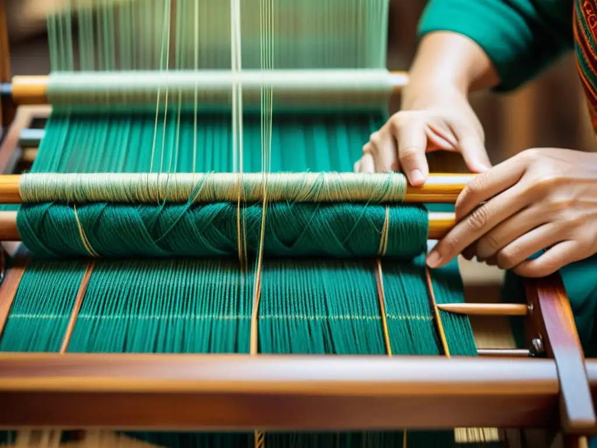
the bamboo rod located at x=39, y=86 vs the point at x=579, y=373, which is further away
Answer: bamboo rod located at x=39, y=86
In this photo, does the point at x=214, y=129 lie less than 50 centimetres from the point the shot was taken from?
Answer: no
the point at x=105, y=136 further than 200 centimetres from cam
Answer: no
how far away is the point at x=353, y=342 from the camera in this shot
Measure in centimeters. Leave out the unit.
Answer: 68.0
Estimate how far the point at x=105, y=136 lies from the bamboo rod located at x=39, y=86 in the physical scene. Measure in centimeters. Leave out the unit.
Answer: 8.7
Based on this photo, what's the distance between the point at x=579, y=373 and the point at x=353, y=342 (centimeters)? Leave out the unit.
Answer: 17.9
